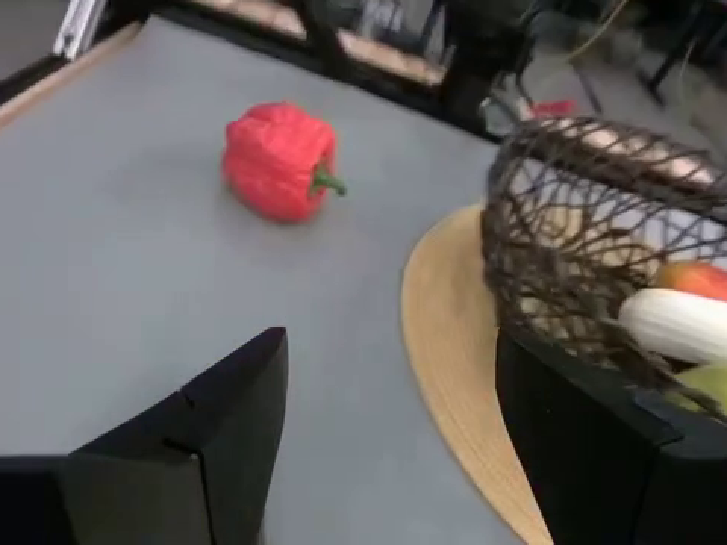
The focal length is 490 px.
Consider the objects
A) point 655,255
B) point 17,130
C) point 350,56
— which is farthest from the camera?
point 350,56

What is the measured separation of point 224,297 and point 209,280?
1.6cm

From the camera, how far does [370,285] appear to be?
34.2cm

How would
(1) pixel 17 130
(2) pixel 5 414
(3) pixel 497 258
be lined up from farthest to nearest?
(1) pixel 17 130, (3) pixel 497 258, (2) pixel 5 414

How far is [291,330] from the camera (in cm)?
29.6

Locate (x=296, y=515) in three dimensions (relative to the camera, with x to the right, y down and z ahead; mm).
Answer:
(-31, 112, 226)

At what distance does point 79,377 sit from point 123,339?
29mm

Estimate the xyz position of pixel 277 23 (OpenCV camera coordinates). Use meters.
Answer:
(-0.098, -0.285, 0.555)

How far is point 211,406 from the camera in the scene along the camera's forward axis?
0.227ft

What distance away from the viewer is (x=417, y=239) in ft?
1.284

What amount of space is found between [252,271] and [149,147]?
0.141 m

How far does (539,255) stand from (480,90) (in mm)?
321

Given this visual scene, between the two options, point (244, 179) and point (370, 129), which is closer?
point (244, 179)

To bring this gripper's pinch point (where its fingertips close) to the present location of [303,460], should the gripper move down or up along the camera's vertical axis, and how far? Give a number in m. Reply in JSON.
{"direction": "down", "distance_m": 0.076}

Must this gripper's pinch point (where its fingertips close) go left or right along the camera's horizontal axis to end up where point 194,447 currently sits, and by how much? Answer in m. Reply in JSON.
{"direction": "left", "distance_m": 0.029}

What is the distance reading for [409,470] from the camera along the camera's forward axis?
0.849 ft

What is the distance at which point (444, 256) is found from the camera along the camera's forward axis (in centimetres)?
38.5

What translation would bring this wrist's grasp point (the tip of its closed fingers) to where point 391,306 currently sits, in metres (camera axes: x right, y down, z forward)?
(0.010, 0.005, 0.225)

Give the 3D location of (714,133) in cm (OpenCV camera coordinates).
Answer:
(241.8, -95.7, 338.9)

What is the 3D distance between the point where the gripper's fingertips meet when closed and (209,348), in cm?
18.9

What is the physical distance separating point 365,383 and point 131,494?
248 millimetres

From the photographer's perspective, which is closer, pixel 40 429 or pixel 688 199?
pixel 40 429

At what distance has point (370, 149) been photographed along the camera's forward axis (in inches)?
18.13

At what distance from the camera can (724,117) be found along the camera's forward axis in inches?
147.23

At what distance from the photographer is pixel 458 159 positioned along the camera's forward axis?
49.6 centimetres

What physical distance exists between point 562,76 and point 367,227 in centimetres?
343.7

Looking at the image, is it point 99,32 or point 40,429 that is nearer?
point 40,429
